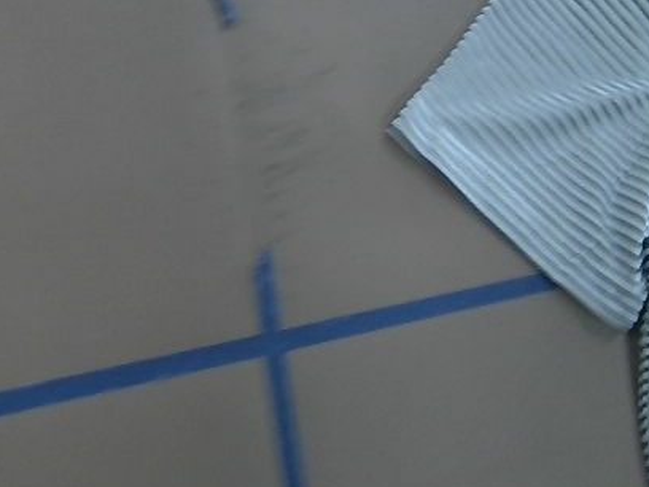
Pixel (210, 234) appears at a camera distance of 0.331 metres.
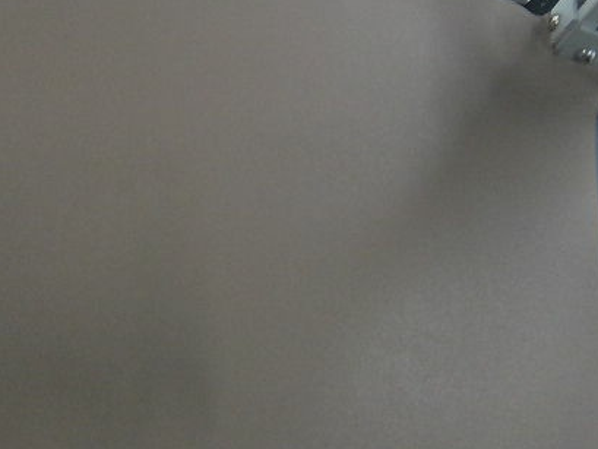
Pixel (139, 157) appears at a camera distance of 0.287 metres.
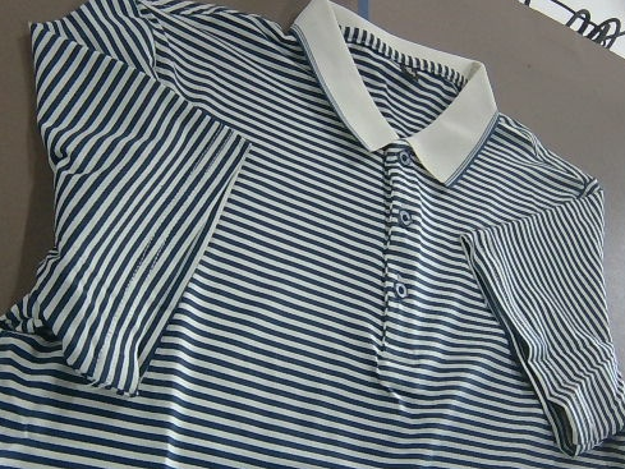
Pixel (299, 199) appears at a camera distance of 0.367 metres.
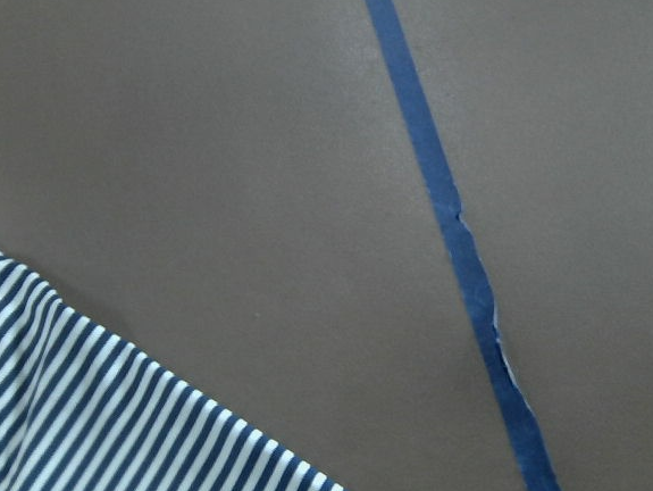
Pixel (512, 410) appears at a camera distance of 0.171 metres.
